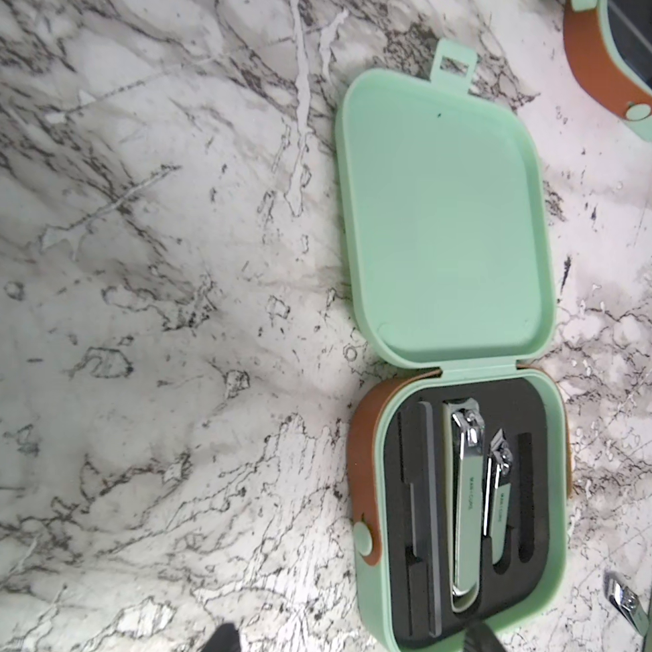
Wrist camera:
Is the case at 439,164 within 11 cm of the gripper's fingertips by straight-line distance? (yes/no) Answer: No
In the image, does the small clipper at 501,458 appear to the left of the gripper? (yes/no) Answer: No
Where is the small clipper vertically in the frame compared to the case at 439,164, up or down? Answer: down
